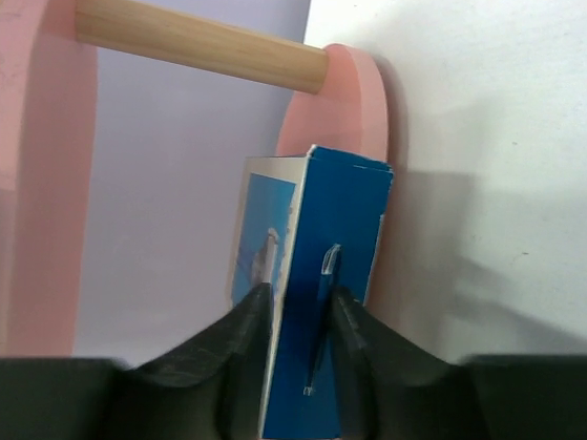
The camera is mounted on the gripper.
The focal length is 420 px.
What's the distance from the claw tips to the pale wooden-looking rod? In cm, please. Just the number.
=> 18.4
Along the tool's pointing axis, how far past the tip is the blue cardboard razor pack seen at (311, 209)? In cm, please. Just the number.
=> 1.7
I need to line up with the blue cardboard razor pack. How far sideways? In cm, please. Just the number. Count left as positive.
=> -0.6
